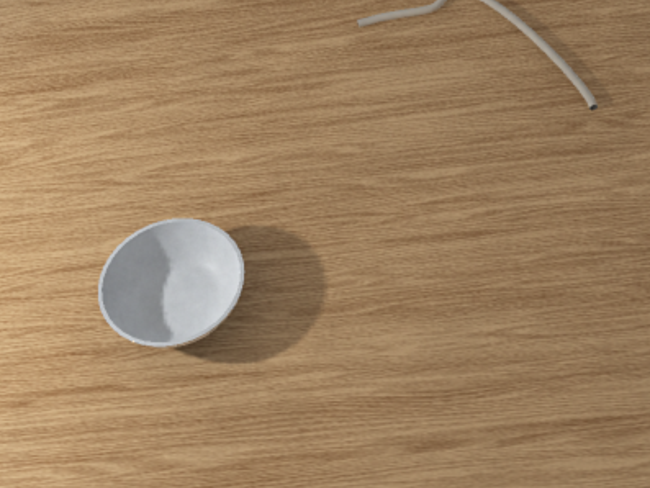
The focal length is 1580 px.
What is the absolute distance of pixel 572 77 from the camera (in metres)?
1.220

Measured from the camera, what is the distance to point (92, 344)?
1164 millimetres

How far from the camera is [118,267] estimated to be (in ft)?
3.838

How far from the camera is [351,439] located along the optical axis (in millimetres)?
1086

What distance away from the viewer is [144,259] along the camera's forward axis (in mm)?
1181

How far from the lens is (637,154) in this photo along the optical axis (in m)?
1.177
